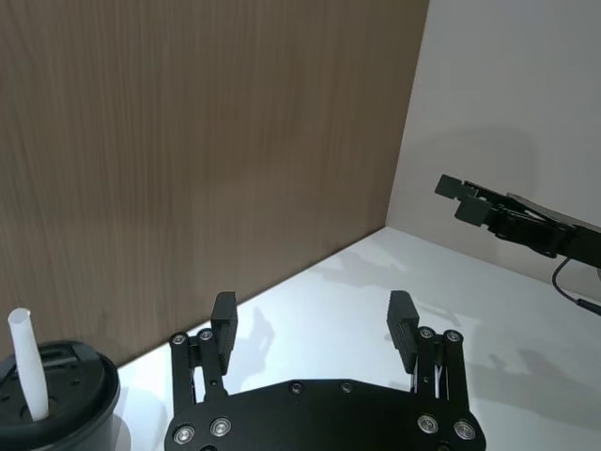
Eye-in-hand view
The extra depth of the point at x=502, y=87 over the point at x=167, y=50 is 32.5 centimetres.
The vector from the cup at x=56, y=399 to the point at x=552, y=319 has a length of 67.0 centimetres.
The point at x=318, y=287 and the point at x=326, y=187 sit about 16.5 centimetres from each other.
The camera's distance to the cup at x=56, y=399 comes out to 22.8 centimetres.
